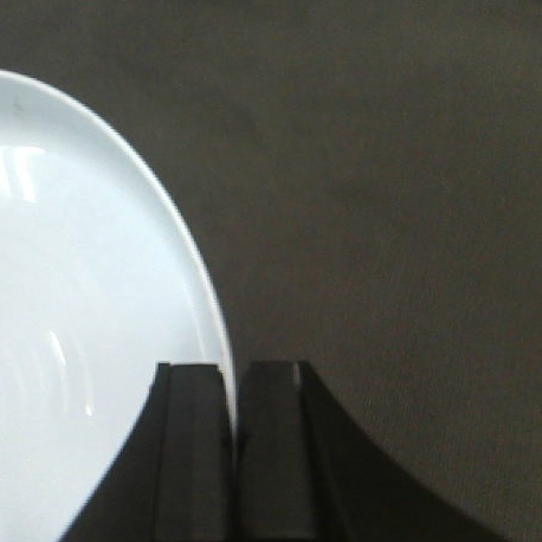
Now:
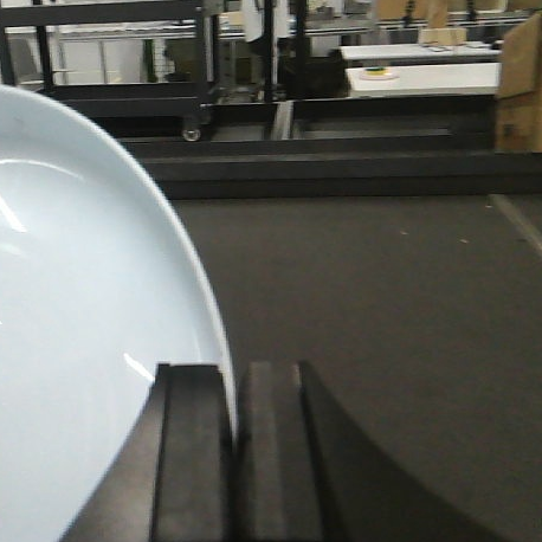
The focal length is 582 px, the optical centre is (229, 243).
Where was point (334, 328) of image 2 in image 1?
[340, 109]
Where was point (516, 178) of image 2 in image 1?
out of view
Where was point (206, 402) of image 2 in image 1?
on the gripper
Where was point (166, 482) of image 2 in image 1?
on the gripper
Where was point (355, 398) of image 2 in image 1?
[361, 196]
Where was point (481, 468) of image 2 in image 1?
[504, 284]
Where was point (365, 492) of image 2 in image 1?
on the gripper
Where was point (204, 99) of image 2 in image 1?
out of view
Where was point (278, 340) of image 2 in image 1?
[271, 121]
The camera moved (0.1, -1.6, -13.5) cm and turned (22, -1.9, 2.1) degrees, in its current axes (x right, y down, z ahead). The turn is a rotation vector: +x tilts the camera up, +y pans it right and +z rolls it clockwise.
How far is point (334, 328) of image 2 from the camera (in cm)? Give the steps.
Same point in image 1: (340, 109)
Lens distortion: small
Corrected for the turn = (340, 109) rotated by (-22, 1.9, -2.1) degrees = (358, 331)
Parallax in x = 358 - 334 = 24 px
Pixels from centre = 358 - 229 = 129 px
Depth = (focal length * move right - pixels from centre * move ahead) / parallax = (582 * 0.1 - 129 * (-13.5)) / 24 = (58.2 - (-1741.5)) / 24 = 1799.7 / 24 = 75.0 cm
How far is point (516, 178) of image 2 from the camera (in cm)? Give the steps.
Same point in image 1: out of view, so can't triangulate
Depth by eye ~ 112.3 cm
